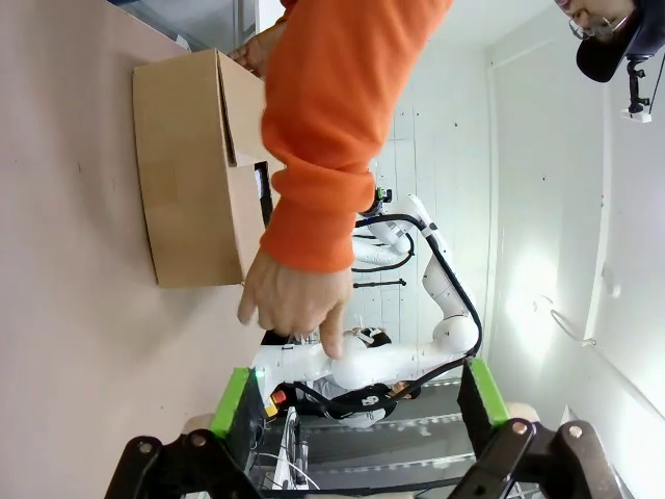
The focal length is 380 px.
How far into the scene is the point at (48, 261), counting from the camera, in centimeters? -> 22 centimeters
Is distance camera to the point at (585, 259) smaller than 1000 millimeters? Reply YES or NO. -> NO
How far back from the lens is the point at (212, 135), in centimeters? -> 34 centimeters
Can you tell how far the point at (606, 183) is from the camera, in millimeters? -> 1714 millimeters
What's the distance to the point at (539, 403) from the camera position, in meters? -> 2.59 meters
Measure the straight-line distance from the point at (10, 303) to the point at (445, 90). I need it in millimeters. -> 3445 millimeters
